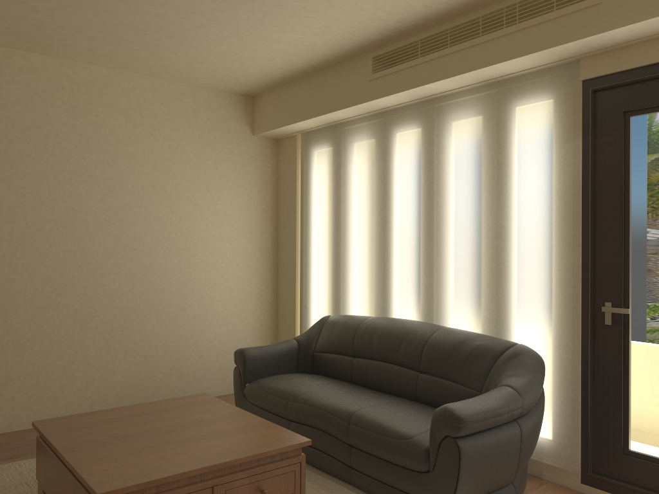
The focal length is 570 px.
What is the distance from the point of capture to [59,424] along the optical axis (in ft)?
10.2

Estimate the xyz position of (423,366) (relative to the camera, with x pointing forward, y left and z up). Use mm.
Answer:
(3807, -625, -796)

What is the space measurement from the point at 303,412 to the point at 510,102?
8.14 feet

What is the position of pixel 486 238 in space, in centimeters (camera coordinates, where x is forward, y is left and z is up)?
(393, -108, 6)

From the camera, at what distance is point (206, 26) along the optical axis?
4.00 metres

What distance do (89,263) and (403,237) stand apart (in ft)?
8.68

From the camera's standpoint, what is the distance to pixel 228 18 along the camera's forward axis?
3854 millimetres

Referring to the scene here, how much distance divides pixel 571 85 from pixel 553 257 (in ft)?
3.44

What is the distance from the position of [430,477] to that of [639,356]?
1374mm

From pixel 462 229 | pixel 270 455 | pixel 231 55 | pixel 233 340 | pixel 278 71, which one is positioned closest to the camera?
pixel 270 455

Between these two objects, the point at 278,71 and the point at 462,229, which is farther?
the point at 278,71

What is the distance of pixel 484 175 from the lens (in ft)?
13.0

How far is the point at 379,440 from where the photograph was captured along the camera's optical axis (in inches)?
128

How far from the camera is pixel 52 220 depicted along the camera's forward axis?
466cm

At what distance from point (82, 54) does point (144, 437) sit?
3200 mm

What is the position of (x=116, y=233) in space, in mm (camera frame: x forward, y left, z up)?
(4976, 1855, 115)

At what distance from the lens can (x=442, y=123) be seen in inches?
167

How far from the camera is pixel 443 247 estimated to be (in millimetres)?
4233

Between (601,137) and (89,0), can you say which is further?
(89,0)

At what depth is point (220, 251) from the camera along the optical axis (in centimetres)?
560

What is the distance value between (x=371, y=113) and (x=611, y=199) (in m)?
2.16

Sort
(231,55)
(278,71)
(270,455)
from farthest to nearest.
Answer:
(278,71) → (231,55) → (270,455)
